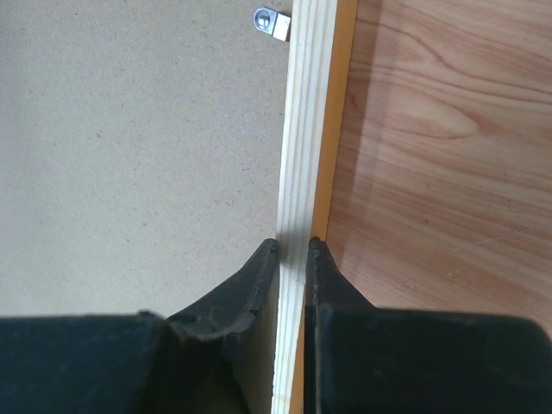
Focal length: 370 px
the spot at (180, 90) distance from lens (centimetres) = 16
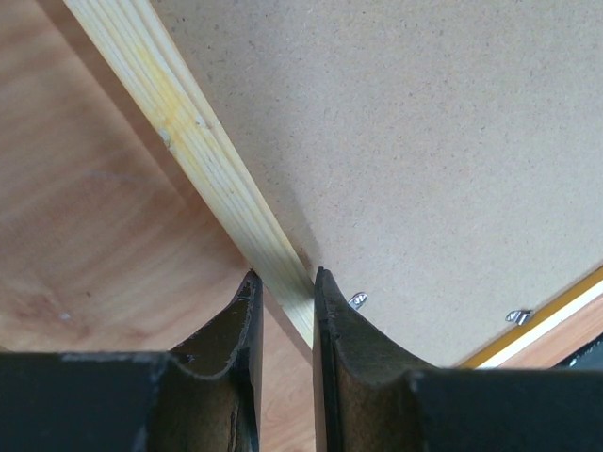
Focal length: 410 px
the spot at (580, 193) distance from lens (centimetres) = 21
